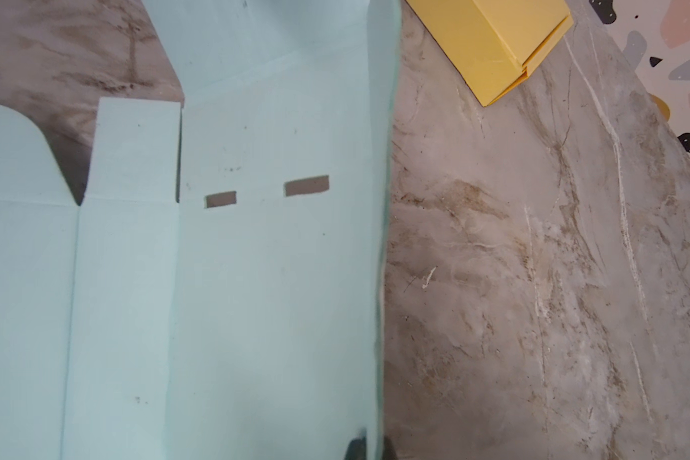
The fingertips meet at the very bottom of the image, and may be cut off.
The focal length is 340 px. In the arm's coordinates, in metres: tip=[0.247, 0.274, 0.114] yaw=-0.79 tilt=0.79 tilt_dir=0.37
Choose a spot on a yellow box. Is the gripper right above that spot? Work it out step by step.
Yellow box: at (494, 13)
Spot straight below the gripper: (298, 406)
Error right in the image ≈ 0.123 m
Error up in the image ≈ 0.250 m
Image right, in the arm's axes = (cos(yaw), sin(yaw)) = (cos(-0.79), sin(-0.79)) = (0.704, -0.710)
Image up, in the arm's axes = (-sin(yaw), cos(yaw)) = (0.710, 0.704)
Move = error right × image right + error up × image up = 0.123 × (0.704, -0.710) + 0.250 × (0.710, 0.704) = (0.264, 0.089) m
New position = tip + move = (0.247, 0.274) + (0.264, 0.089) = (0.511, 0.363) m
Distance to move = √(0.264² + 0.089²) = 0.279 m
Lined up (within 0.02 m)? 0.279 ≥ 0.02, so no
